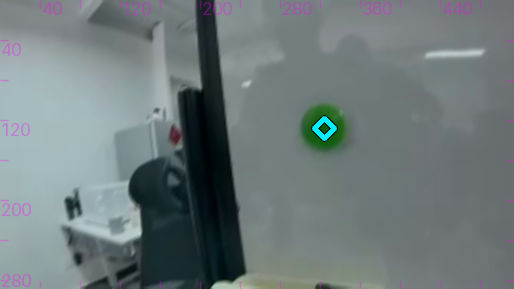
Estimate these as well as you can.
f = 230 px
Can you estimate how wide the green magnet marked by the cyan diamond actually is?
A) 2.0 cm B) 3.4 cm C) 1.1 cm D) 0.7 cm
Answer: B)
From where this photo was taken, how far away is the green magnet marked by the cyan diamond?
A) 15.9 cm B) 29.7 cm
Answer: A)
